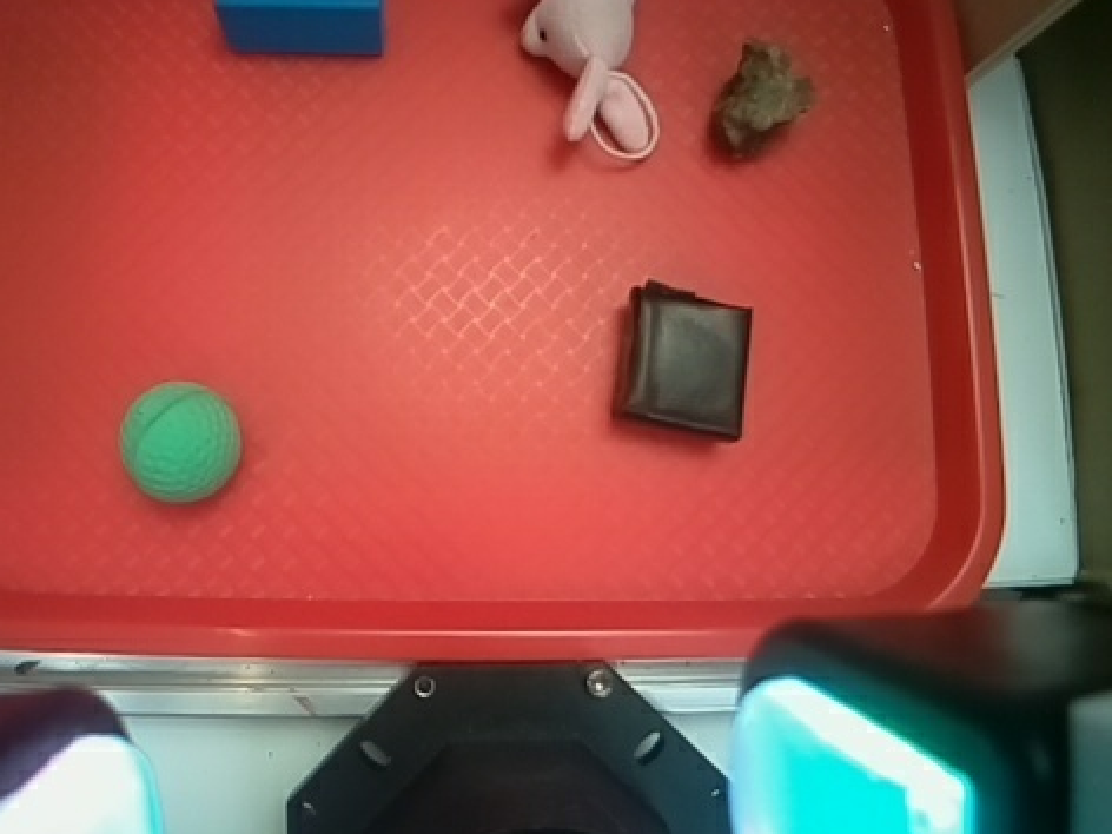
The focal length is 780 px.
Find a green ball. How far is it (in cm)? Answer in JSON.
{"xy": [177, 441], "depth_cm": 26.6}
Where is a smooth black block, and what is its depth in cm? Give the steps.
Position in the image: (684, 359)
Endpoints: (623, 350), (745, 369)
Apparent span = sqrt((745 - 623)^2 + (369 - 350)^2) = 123 px
Actual span ≈ 4.6 cm
Distance from the camera = focal length * actual span / apparent span = 780 * 4.6 / 123 = 29.2 cm
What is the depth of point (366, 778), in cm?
26.3
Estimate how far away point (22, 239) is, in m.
0.30
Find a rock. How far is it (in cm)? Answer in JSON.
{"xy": [766, 100], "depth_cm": 29.8}
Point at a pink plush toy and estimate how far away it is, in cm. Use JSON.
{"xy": [583, 10], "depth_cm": 29.5}
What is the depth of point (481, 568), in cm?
29.4
